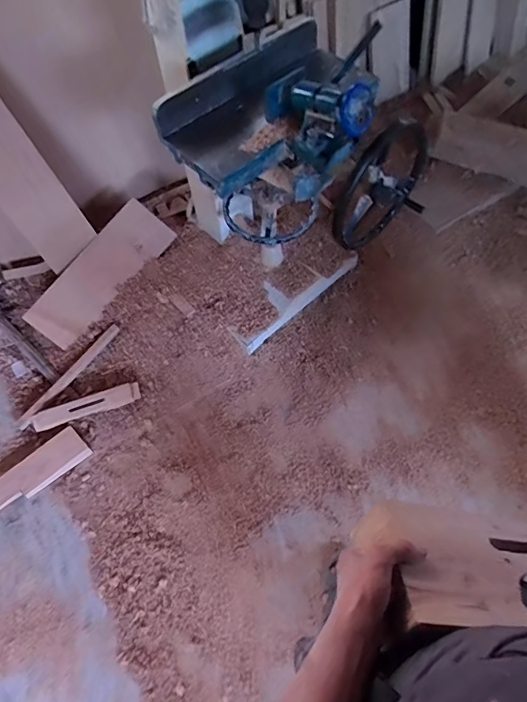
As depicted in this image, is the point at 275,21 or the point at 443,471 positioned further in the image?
the point at 275,21

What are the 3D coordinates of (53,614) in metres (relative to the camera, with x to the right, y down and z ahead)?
(-0.600, 0.751, 1.234)

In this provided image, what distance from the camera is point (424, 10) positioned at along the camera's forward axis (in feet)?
5.812

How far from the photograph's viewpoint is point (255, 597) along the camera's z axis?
1283 millimetres

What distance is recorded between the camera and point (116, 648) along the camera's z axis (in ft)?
3.990

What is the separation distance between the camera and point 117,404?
1533 millimetres

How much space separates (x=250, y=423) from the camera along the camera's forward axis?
154.3cm

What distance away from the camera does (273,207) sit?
1342 mm

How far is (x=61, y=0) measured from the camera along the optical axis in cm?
139.1

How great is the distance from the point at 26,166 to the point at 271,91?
93.9 centimetres

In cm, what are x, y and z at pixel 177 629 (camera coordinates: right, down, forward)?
(-24.7, 80.4, 124.9)

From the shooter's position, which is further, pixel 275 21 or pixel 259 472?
pixel 275 21

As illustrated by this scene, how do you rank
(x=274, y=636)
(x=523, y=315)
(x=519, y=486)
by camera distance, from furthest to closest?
(x=523, y=315), (x=519, y=486), (x=274, y=636)

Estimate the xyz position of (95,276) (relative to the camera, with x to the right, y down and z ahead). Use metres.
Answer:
(-0.643, -0.283, 1.653)

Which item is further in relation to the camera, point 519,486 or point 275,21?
point 275,21

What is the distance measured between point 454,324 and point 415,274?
277mm

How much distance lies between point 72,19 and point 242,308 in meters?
1.109

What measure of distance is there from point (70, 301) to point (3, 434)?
53.0cm

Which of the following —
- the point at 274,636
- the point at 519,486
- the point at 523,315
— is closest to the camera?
the point at 274,636

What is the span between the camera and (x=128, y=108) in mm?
1688

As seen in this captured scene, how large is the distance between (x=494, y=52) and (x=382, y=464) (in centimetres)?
181.2

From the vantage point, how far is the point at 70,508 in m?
1.392

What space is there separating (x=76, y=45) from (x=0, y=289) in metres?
0.950
